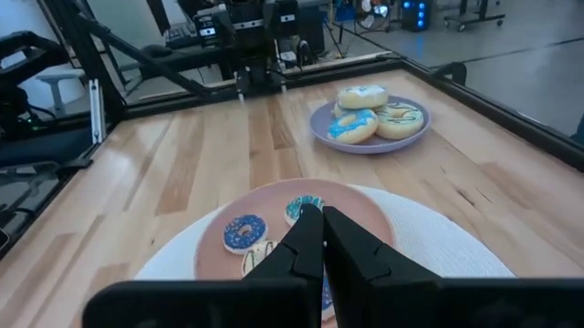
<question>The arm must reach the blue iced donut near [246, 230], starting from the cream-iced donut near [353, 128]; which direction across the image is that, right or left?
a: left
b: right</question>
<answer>a</answer>
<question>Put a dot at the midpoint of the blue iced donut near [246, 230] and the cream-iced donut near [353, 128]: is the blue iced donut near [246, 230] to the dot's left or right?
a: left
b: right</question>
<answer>a</answer>
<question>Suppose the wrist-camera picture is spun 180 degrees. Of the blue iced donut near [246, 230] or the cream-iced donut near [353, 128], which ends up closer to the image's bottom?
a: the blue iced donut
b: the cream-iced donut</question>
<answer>b</answer>
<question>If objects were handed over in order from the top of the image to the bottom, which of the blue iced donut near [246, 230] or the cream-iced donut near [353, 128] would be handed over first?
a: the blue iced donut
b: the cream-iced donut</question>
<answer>b</answer>
